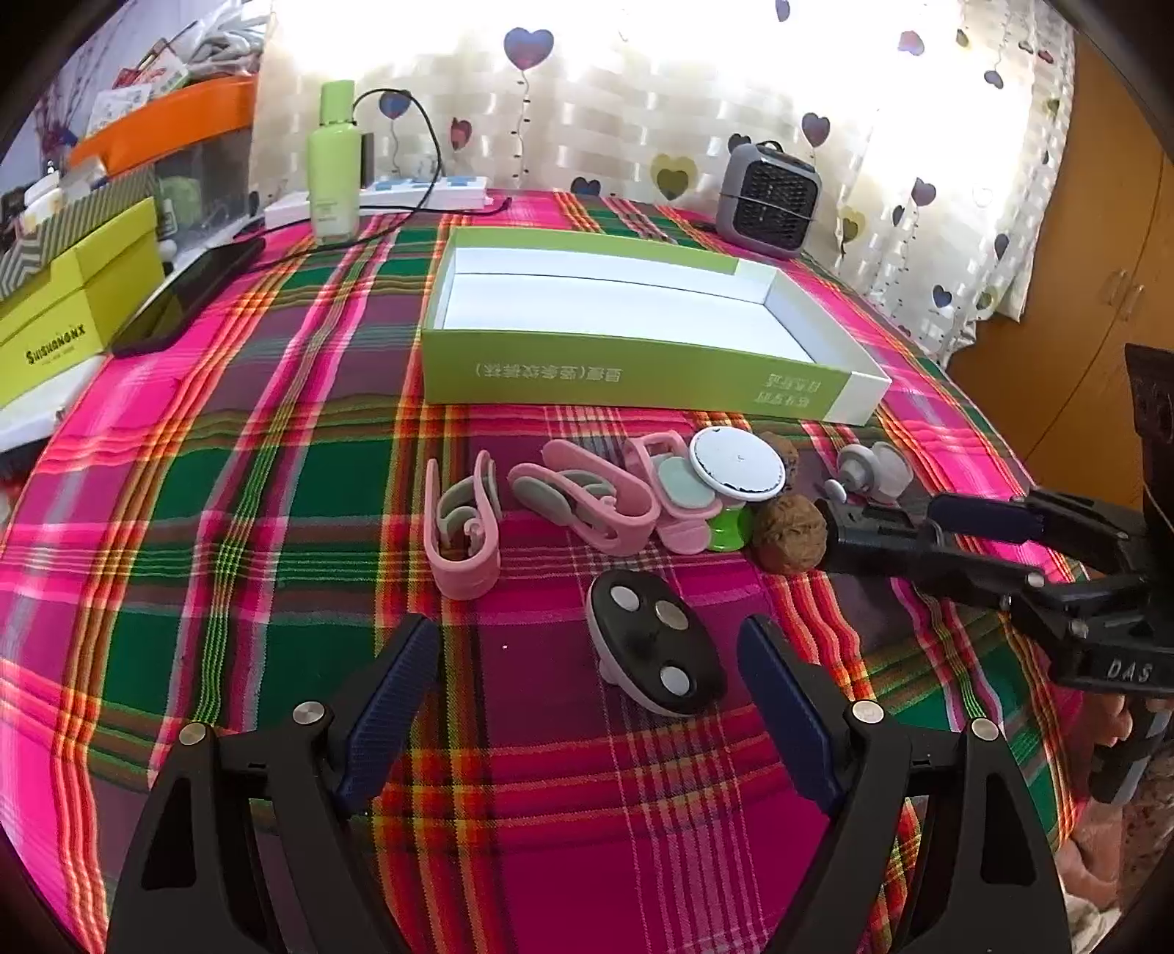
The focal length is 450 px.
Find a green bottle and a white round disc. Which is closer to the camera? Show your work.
Green bottle: at (334, 173), depth ≈ 25.5 cm
White round disc: at (738, 463), depth ≈ 14.1 cm
Compare the depths: 14.1 < 25.5
Answer: white round disc
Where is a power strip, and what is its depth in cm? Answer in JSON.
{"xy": [441, 194], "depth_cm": 36.9}
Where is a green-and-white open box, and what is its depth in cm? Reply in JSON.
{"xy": [639, 375], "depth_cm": 18.4}
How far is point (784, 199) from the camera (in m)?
0.393
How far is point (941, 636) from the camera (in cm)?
14.3
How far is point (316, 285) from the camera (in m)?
0.245
